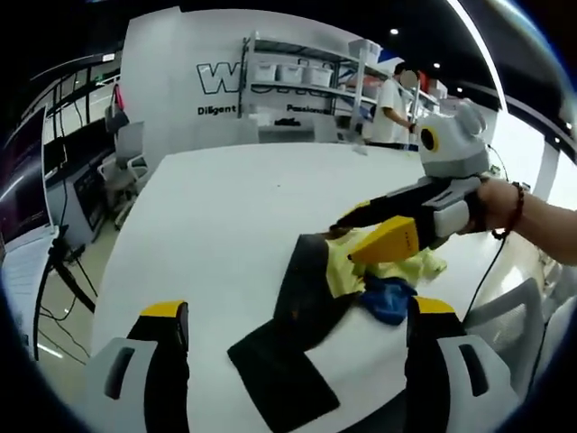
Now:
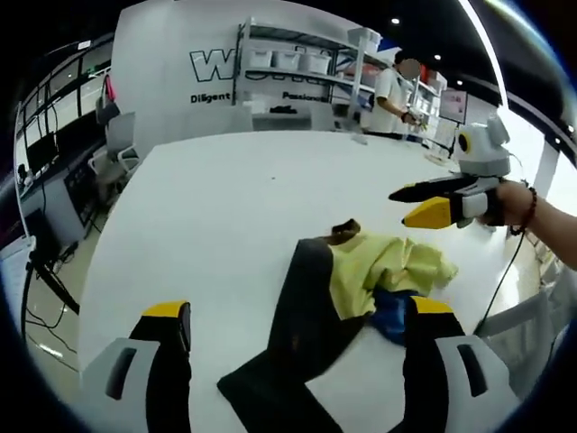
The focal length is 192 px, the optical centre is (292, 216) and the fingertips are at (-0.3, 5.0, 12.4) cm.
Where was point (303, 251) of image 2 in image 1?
[304, 245]
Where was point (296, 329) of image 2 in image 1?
[296, 307]
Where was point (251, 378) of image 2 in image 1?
[257, 345]
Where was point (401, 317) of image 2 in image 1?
[389, 302]
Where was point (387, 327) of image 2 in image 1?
[375, 306]
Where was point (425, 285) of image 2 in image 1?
[413, 274]
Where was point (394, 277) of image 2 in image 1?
[381, 265]
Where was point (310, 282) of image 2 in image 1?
[309, 270]
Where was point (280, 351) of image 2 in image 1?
[282, 324]
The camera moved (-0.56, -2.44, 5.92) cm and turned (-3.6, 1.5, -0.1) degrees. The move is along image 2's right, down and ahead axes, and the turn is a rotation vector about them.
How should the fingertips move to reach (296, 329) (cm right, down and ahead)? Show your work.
Match in image 1: (296, 307)
Lens distortion: too large to triangulate
Depth by eye ≈ 20.1 cm
Right of the camera ≈ 0.4 cm
Down from the camera ≈ 13.6 cm
From the fingertips = (right, down, depth) − fingertips = (0.4, 13.6, 20.1) − (-0.3, 5.0, 12.4) = (0.7, 8.6, 7.7) cm
Between the fingers? no
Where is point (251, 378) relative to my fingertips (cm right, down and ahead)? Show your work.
Match in image 1: (257, 345)
Lens distortion: too large to triangulate
Depth by eye ≈ 14.6 cm
Right of the camera ≈ -4.5 cm
Down from the camera ≈ 17.3 cm
From the fingertips = (right, down, depth) − fingertips = (-4.5, 17.3, 14.6) − (-0.3, 5.0, 12.4) = (-4.2, 12.3, 2.2) cm
Between the fingers? no
